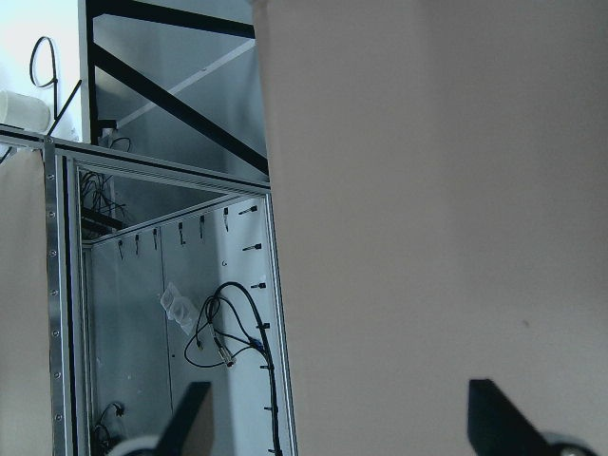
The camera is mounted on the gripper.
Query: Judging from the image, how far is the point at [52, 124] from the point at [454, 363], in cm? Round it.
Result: roughly 77 centimetres
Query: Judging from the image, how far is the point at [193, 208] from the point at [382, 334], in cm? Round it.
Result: roughly 81 centimetres
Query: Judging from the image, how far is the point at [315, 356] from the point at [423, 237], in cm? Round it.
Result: roughly 14 centimetres
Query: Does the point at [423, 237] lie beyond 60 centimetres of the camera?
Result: no
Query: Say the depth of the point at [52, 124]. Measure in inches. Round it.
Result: roughly 31 inches
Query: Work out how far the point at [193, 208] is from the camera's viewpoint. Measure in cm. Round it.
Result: roughly 107 centimetres
